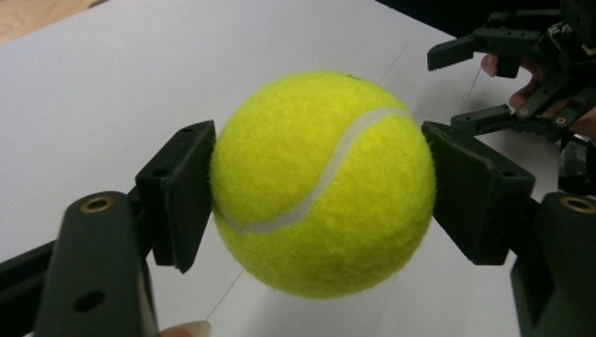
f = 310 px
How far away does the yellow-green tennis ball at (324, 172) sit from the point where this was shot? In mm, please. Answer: 75 mm
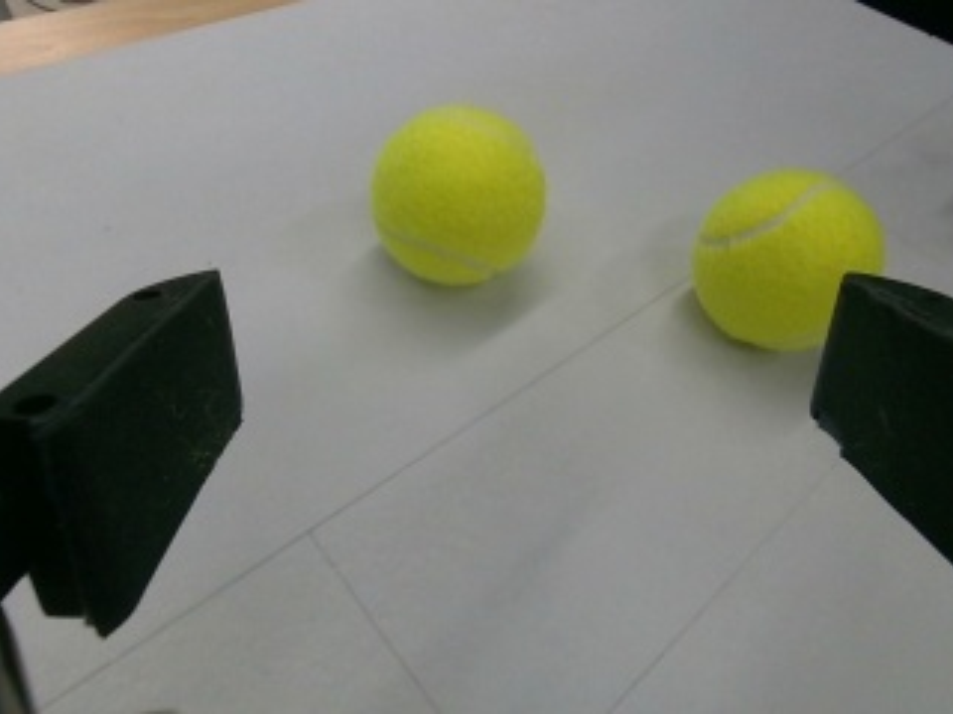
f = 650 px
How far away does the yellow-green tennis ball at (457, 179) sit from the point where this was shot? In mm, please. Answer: 218 mm
